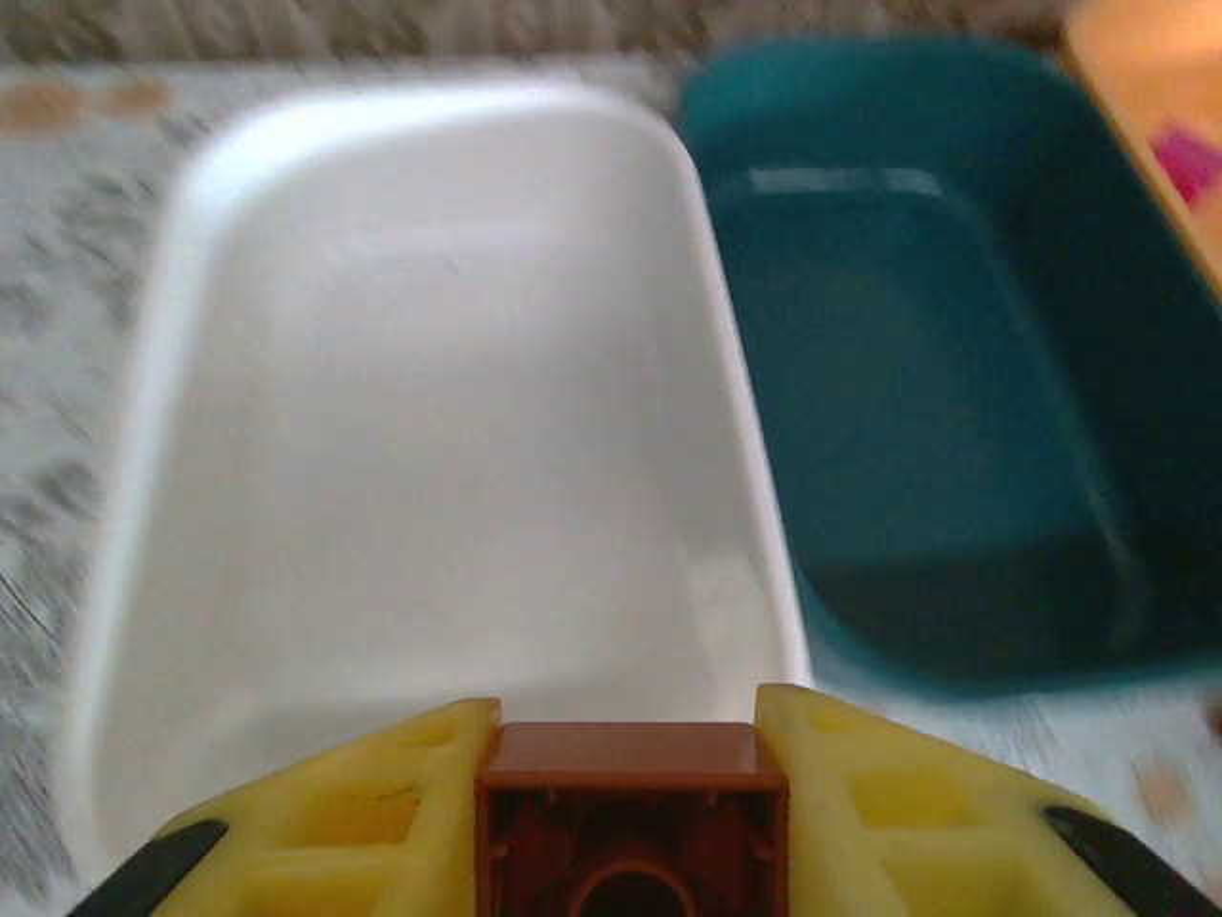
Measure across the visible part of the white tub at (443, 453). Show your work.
Actual size: about 16.4 cm
Edge pixels: (107, 513), (739, 356)
Size in pixels = sqrt((739 - 107)^2 + (513 - 356)^2) = 651 px
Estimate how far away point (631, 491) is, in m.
0.253
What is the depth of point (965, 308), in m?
0.305
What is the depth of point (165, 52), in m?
0.350
